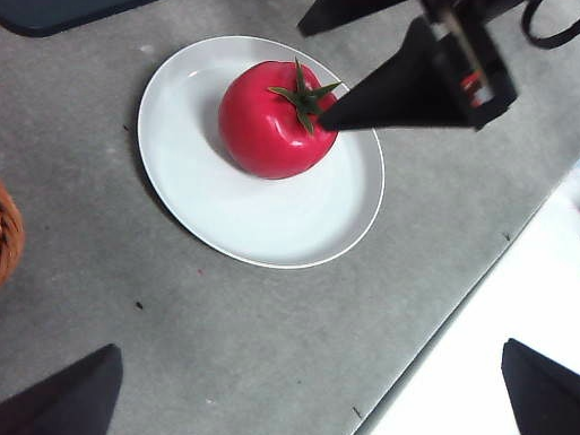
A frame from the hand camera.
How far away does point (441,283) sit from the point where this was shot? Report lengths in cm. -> 41.1 centimetres.
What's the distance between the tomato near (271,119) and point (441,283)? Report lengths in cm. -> 19.7 centimetres.
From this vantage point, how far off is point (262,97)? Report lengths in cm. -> 32.5 centimetres.
